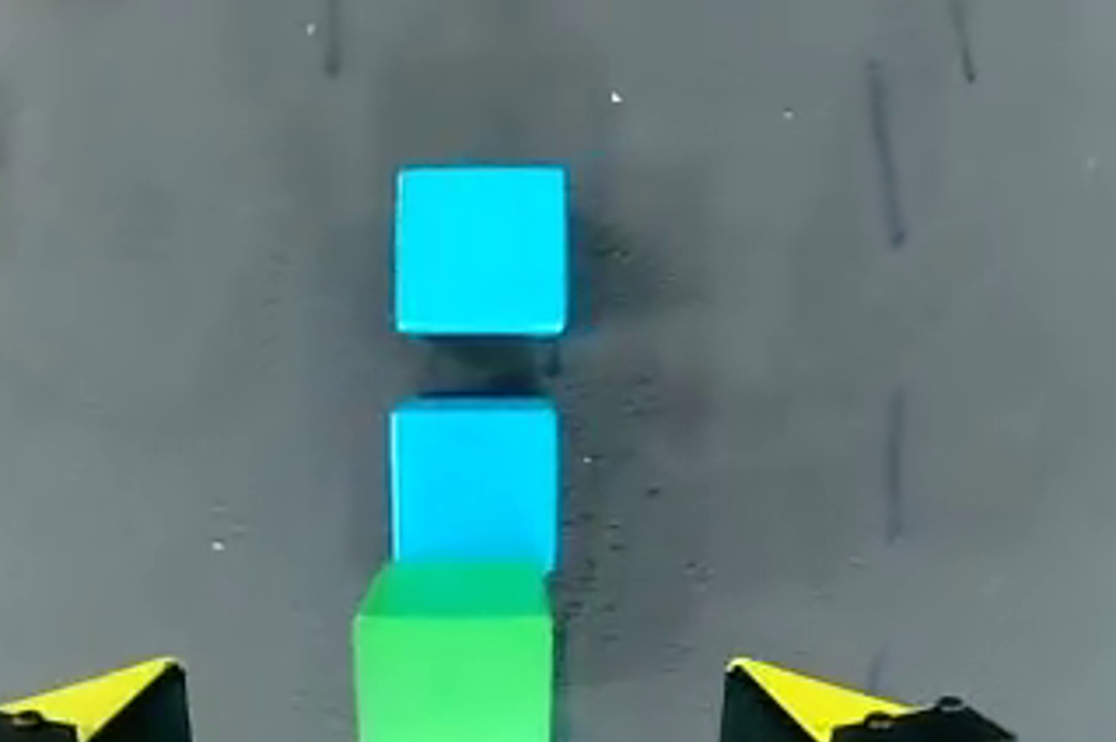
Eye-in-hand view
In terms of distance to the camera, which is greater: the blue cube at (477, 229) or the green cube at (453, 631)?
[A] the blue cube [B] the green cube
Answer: A
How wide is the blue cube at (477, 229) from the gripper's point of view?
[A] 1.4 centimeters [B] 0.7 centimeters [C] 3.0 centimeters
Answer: C
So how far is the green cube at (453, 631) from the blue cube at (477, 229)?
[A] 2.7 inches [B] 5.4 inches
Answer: A
